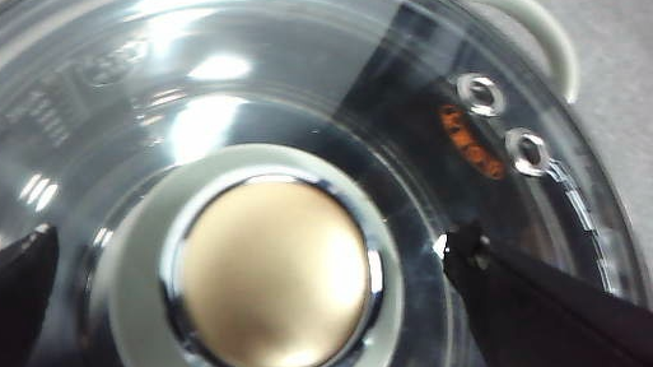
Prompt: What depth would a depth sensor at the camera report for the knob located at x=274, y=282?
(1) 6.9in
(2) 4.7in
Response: 2

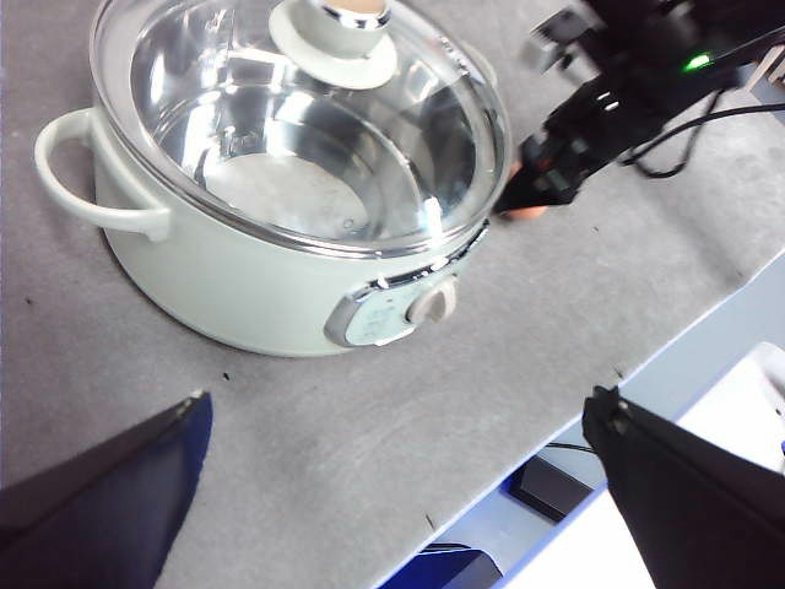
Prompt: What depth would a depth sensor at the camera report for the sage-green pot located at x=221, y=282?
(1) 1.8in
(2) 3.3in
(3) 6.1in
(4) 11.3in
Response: 4

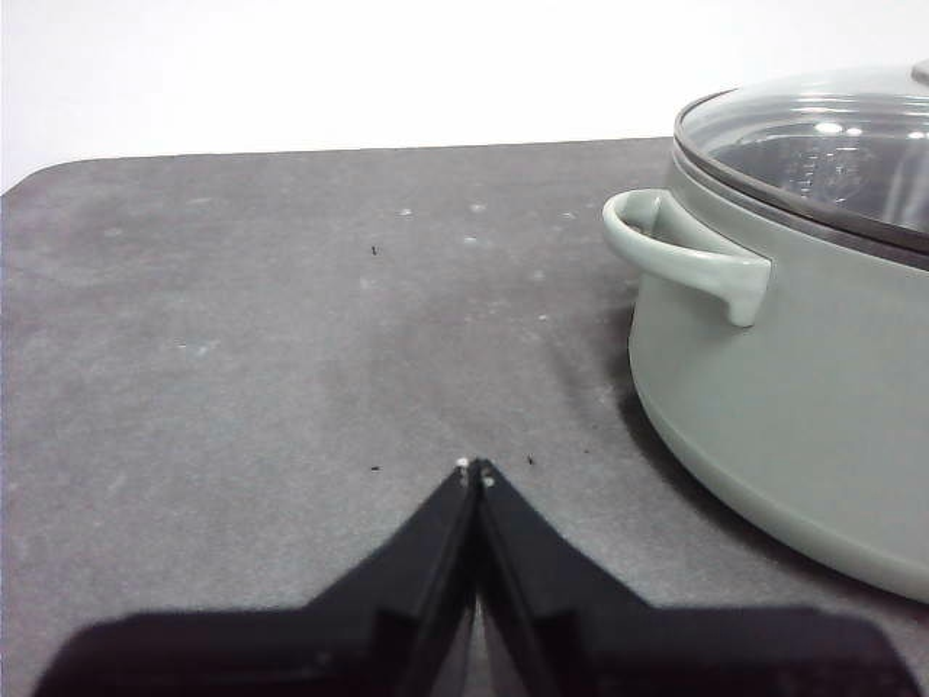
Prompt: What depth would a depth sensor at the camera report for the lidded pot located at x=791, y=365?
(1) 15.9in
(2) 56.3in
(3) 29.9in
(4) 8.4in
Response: 4

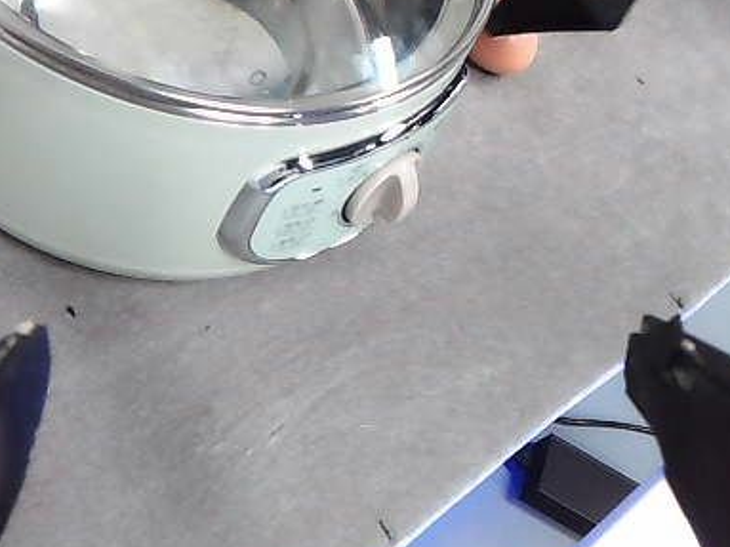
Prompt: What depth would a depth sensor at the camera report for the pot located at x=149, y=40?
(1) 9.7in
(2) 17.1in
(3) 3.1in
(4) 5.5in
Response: 2

